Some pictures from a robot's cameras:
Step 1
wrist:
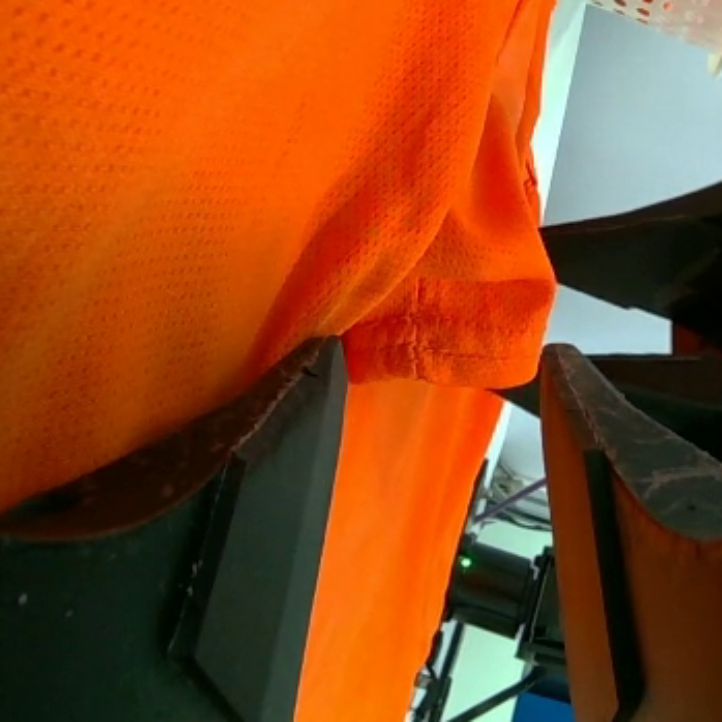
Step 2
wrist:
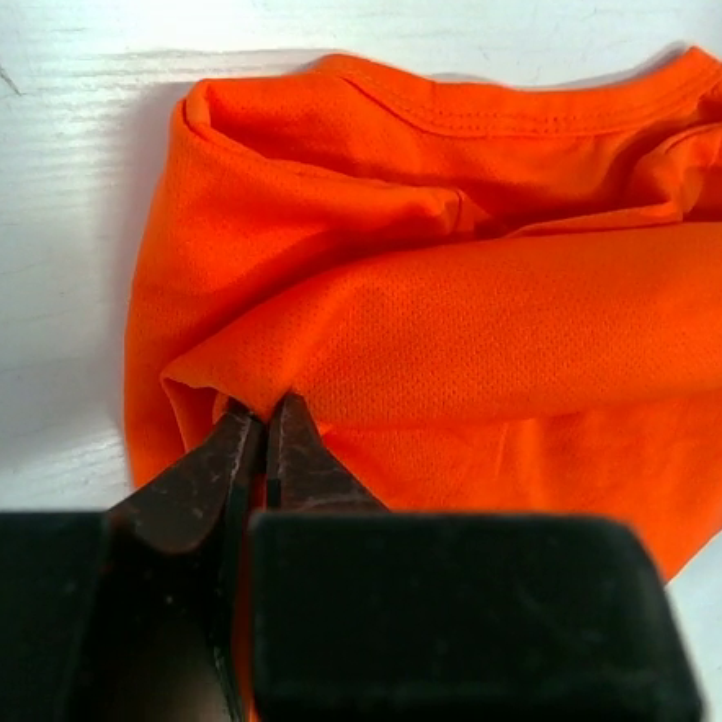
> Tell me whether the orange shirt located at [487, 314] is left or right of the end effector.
right
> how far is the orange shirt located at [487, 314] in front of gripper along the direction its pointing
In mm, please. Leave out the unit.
20
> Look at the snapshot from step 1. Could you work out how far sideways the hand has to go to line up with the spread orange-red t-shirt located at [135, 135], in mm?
29 left
